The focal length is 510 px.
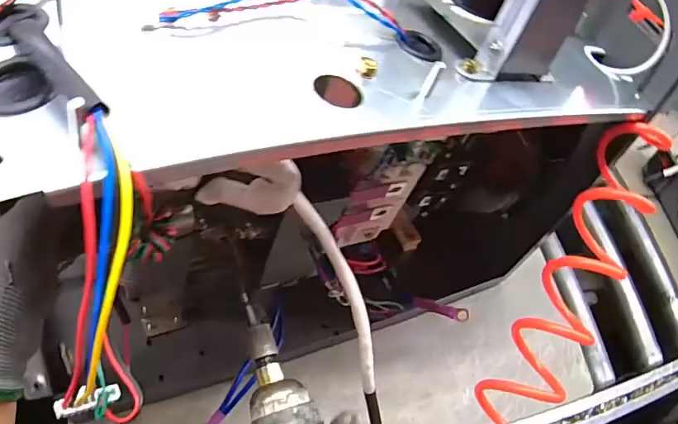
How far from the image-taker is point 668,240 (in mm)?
856

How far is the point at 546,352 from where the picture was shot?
0.58 metres

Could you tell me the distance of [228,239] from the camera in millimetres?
350

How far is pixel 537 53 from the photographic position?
28.3cm

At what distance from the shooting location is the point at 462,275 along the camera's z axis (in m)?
0.56

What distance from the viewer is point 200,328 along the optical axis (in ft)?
1.45

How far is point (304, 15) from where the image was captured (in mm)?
281

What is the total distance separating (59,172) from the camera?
0.522 feet

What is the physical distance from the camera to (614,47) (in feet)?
1.36
